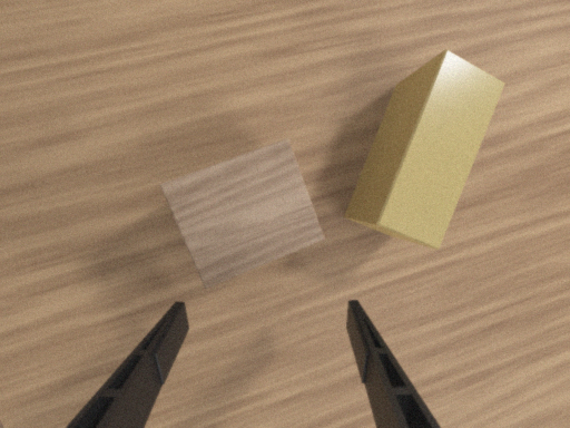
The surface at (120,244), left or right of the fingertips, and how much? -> I'd say 7.6 centimetres to the left.
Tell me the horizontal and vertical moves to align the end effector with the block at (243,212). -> Just 0.7 centimetres to the left and 5.2 centimetres up.
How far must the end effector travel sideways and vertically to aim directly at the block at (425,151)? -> Correction is 7.0 centimetres to the right and 7.0 centimetres up.
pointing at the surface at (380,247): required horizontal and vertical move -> 6.5 centimetres to the right and 1.1 centimetres up.
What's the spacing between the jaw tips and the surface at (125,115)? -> roughly 11.9 centimetres
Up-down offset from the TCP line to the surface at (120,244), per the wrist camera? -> That's 2.3 centimetres up, gripper frame.
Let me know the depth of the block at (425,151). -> I'd say 11.5 centimetres.
